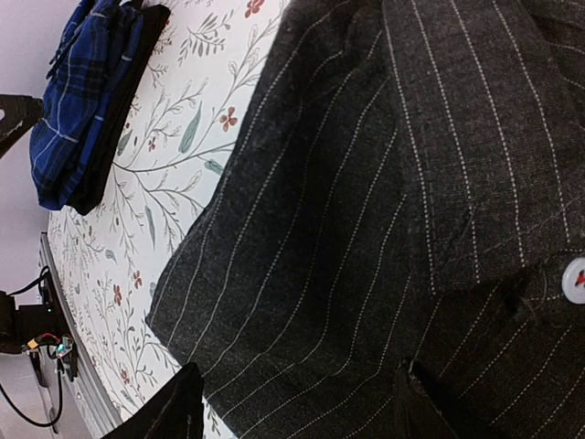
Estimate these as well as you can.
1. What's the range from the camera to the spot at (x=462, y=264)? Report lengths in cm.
8.1 cm
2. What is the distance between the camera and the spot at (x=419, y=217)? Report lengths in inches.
3.6 in
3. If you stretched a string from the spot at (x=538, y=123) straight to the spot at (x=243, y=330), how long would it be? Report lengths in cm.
12.7 cm
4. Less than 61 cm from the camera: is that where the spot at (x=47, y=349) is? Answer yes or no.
yes
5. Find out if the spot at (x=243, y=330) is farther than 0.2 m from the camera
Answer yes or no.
no
